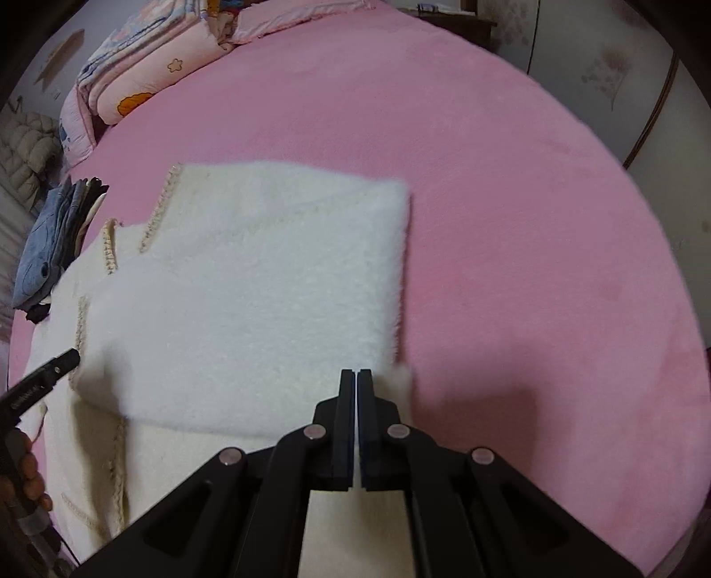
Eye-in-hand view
Estimate how far from the lens the spot at pixel <233, 113> is. -> Approximately 330 millimetres
Estimate how far from the lens the spot at pixel <429, 192> is. -> Approximately 203 millimetres
Estimate how far from the lens the spot at pixel <573, 182> is. -> Approximately 191 millimetres
Estimate how far from the lens the spot at pixel <172, 473> is. -> Approximately 142 millimetres
